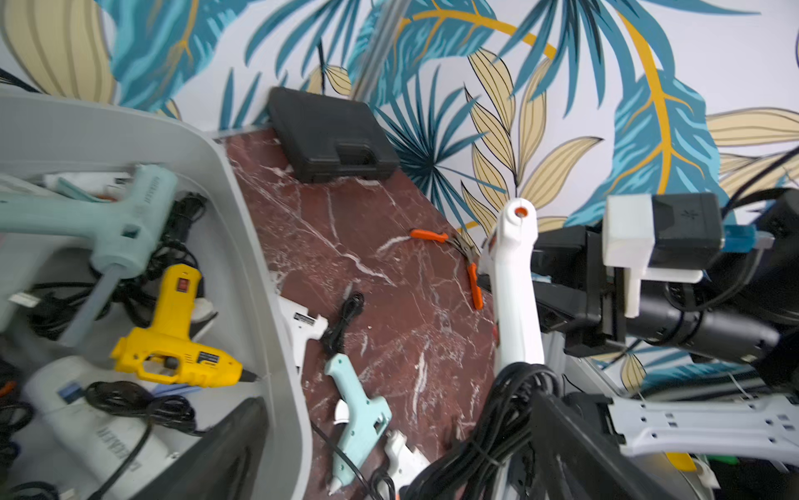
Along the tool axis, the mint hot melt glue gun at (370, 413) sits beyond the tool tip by 18 cm.
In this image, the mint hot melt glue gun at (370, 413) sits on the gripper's left.
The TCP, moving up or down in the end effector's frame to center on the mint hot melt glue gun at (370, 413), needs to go 26 cm down.
